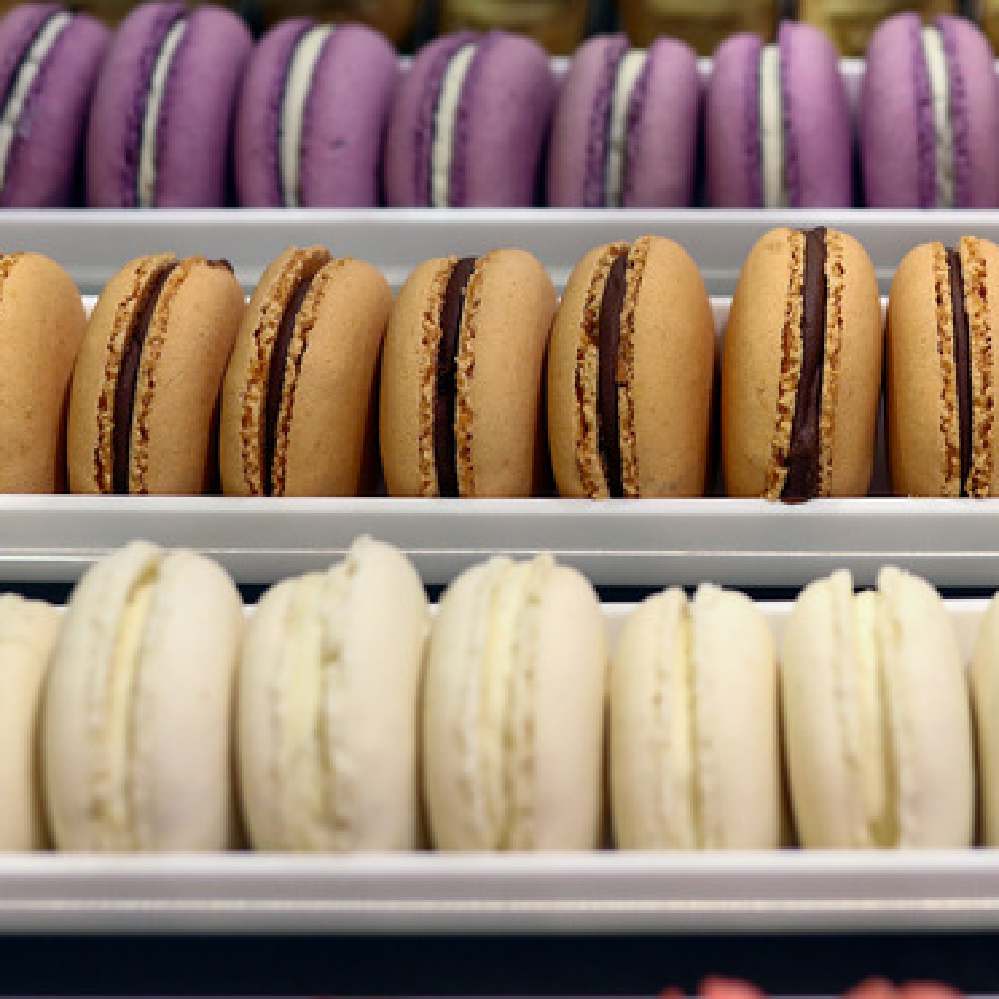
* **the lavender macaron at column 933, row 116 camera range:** 38.4 cm.
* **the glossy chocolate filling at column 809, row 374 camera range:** 30.6 cm.
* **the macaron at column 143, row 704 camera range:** 25.1 cm.
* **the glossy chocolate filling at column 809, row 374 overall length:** 4.4 cm.
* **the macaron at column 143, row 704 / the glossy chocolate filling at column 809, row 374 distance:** 11.7 cm.
